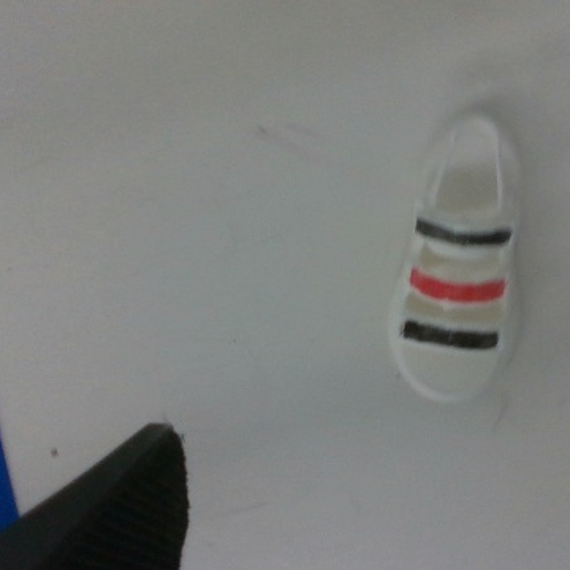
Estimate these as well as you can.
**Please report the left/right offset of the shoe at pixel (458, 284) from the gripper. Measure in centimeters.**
right by 3.4 centimeters

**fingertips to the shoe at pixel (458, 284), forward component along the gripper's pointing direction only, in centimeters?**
17.8 centimeters

